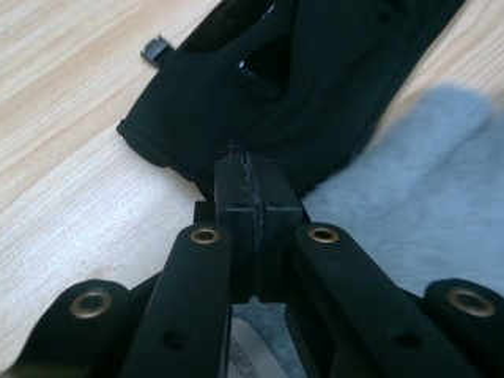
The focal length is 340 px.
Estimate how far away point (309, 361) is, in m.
0.072
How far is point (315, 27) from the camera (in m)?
0.151
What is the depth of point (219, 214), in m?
0.085
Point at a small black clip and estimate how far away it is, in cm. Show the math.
Position in the image: (158, 49)
Edges: (148, 61), (168, 41)
Size in pixels = √((168 - 148)² + (61 - 41)²) = 28 px
True size ≈ 1.4 cm
Depth = focal length · true size / size in pixels = 340 · 1.4 / 28 = 17.0 cm
